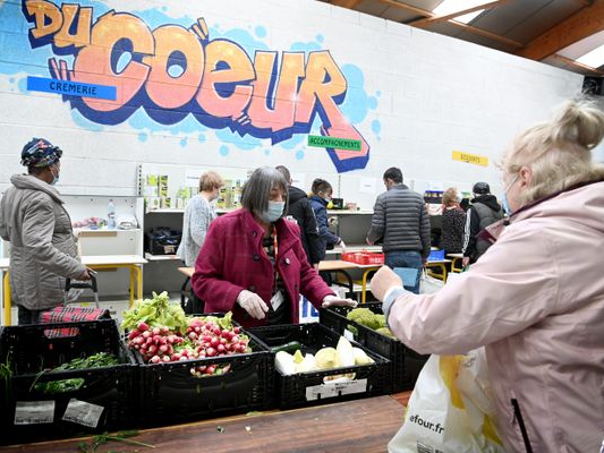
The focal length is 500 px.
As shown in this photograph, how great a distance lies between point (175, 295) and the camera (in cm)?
594

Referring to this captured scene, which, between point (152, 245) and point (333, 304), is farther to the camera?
point (152, 245)

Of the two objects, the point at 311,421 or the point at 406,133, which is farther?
the point at 406,133

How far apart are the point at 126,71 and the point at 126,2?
76 cm

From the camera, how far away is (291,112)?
651cm

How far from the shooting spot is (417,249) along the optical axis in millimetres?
4909

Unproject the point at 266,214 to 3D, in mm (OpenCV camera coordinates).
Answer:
(-161, -55, 2301)

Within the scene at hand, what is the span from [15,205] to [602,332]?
9.51 ft

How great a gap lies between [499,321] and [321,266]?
4.60 meters

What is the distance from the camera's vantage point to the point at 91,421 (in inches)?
53.9

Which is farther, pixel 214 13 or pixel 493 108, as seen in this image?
pixel 493 108

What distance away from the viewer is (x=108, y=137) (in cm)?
547

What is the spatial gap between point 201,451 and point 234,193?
4.81 meters

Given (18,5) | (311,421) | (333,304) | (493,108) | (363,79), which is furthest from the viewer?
(493,108)

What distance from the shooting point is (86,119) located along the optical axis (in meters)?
5.35

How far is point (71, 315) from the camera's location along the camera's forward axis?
265cm

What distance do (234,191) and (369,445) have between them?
4.82 m

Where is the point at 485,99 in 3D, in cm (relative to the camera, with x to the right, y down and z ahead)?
(305, -212, 830)

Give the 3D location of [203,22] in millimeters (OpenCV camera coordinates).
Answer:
(-1163, -2414, 5908)

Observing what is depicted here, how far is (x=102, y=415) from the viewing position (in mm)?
1385

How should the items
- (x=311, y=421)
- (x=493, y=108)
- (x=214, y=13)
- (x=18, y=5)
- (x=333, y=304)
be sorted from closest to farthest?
(x=311, y=421), (x=333, y=304), (x=18, y=5), (x=214, y=13), (x=493, y=108)

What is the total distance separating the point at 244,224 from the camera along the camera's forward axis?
90.9 inches

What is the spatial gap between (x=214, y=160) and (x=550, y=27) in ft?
22.9
